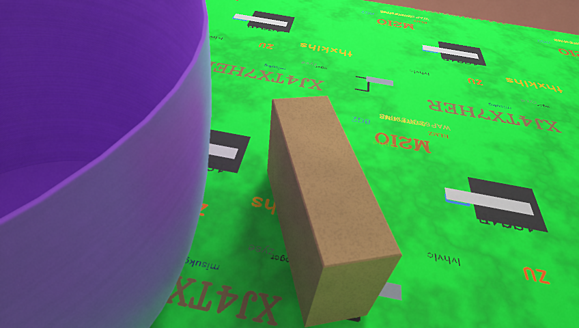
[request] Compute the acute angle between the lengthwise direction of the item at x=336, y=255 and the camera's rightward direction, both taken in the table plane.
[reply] 78°
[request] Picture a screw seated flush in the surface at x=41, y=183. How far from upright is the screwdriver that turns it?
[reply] 0°
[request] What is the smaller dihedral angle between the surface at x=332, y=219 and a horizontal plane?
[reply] 0°
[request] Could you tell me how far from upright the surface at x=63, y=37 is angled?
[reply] 8°
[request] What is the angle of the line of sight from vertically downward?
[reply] 44°
